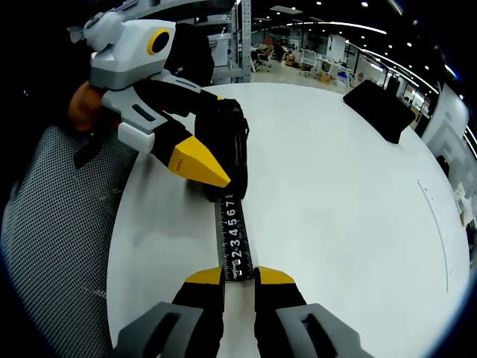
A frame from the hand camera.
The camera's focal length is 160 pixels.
Does the width of the tape measure exceed 5 cm? Format: JSON
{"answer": false}

